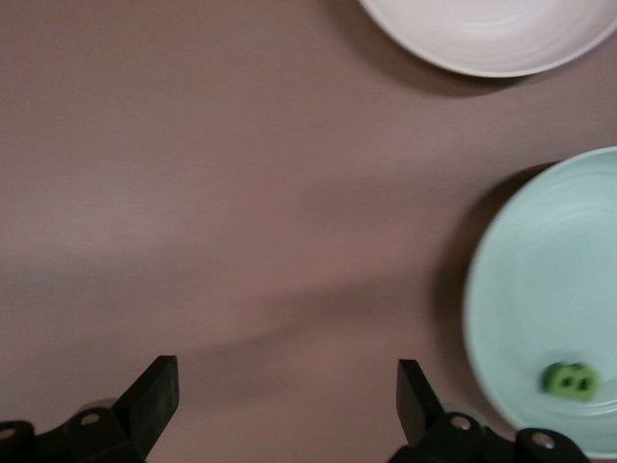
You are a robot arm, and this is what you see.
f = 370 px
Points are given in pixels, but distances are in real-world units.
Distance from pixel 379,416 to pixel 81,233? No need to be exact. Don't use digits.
twenty-three centimetres

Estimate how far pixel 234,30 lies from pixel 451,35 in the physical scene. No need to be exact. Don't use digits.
fourteen centimetres

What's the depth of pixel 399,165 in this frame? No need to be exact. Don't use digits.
twenty-five centimetres

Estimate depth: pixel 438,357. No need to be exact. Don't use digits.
twenty-six centimetres

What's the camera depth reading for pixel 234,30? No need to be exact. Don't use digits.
twenty-three centimetres

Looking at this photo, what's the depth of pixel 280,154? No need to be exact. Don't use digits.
twenty-four centimetres

